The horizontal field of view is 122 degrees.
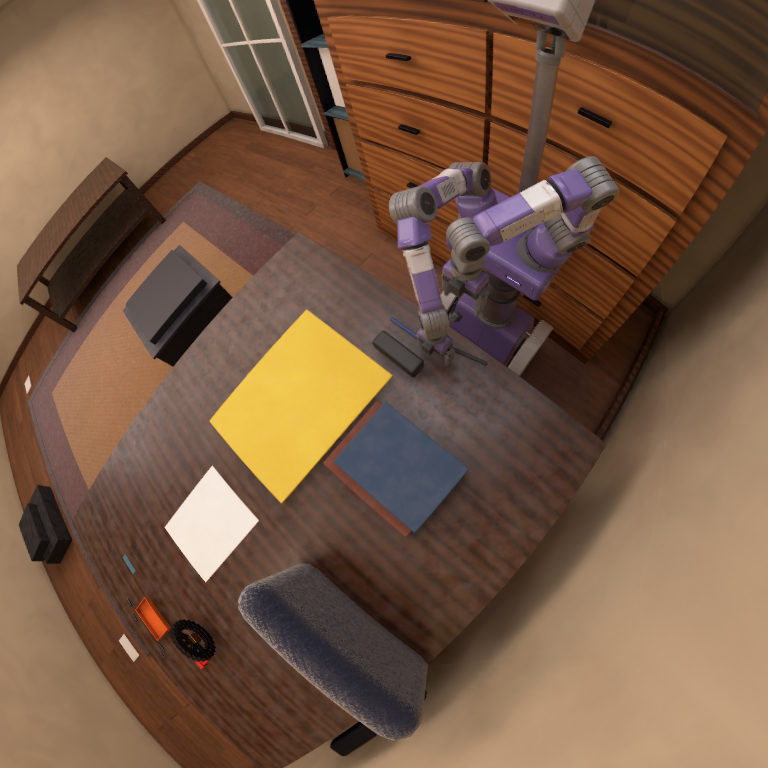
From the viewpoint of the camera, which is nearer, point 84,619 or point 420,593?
point 420,593

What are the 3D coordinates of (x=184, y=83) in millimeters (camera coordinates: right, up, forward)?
(-2240, 3373, 2586)

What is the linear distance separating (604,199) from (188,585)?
1.66 metres

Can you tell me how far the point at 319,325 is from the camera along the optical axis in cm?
125.1

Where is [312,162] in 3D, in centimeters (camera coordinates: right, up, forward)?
(-62.6, 193.9, 269.8)

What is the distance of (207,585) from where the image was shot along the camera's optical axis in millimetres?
1032

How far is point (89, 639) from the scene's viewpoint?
1.69 metres

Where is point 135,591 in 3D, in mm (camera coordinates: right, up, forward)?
(-1018, -850, 1052)

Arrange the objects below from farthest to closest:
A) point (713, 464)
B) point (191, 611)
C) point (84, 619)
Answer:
point (84, 619), point (191, 611), point (713, 464)

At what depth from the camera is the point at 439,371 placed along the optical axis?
1.15m

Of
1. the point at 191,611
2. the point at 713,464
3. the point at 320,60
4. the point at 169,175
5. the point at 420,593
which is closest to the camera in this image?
the point at 713,464

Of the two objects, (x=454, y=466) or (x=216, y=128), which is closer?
(x=454, y=466)

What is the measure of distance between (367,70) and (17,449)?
4.55m

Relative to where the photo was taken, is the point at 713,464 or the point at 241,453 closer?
the point at 713,464

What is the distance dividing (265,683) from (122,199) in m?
4.27

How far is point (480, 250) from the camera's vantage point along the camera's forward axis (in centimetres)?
63.0

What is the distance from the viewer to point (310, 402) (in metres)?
1.17

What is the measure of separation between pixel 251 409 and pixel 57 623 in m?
2.97

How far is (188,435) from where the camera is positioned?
47.99 inches

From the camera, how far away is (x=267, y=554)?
1.04 metres

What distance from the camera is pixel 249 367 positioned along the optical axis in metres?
1.26

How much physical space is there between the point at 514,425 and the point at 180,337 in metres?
1.54

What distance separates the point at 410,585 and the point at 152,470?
3.483 ft
